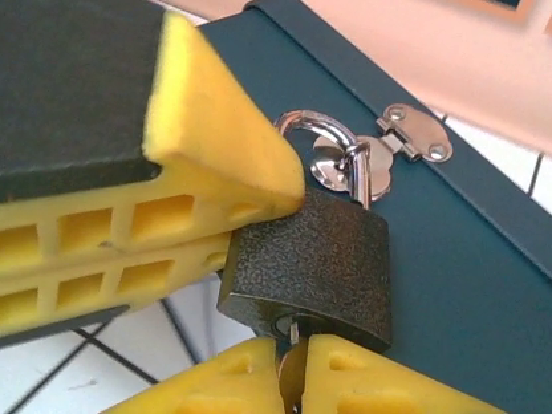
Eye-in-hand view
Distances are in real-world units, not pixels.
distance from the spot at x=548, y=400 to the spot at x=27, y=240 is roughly 0.099 m
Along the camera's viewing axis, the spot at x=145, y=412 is 0.069 m out.
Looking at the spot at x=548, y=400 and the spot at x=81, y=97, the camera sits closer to the spot at x=81, y=97.
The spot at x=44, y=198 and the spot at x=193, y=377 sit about 0.033 m from each other.
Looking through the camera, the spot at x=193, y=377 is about 0.078 m away.
